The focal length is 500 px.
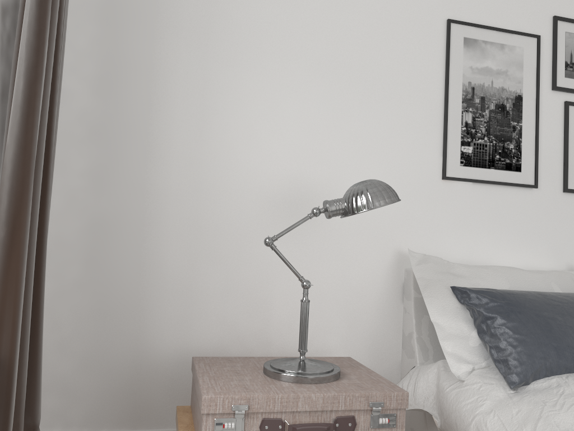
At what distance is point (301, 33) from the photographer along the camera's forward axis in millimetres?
2311

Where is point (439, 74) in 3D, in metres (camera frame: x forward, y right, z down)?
(2.47, 0.76, -0.70)

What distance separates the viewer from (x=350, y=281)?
7.54 ft

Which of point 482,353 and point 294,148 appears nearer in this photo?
point 482,353

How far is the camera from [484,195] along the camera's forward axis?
2.50 meters

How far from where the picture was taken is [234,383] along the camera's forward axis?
61.5 inches

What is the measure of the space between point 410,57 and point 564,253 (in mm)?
1298

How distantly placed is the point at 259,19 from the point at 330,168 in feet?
2.46

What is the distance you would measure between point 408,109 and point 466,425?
1431 millimetres

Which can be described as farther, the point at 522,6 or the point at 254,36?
the point at 522,6

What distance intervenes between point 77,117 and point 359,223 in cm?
131

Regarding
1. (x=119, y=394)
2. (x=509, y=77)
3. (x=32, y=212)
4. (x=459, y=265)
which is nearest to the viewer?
(x=32, y=212)

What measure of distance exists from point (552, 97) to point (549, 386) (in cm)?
162

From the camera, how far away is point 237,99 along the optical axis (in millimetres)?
2221

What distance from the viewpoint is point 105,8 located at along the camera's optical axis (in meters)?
2.10

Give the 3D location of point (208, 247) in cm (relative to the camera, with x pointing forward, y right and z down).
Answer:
(215, -34, 14)

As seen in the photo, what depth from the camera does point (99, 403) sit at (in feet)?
6.61

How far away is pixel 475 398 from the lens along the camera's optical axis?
5.67 ft

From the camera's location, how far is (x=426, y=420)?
82.3 inches

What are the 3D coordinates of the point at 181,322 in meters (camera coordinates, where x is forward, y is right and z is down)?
(2.11, -0.45, 0.46)

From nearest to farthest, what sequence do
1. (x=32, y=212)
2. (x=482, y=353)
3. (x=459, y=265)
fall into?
(x=32, y=212) < (x=482, y=353) < (x=459, y=265)

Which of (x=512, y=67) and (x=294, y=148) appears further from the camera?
(x=512, y=67)

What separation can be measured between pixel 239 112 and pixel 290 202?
46 centimetres
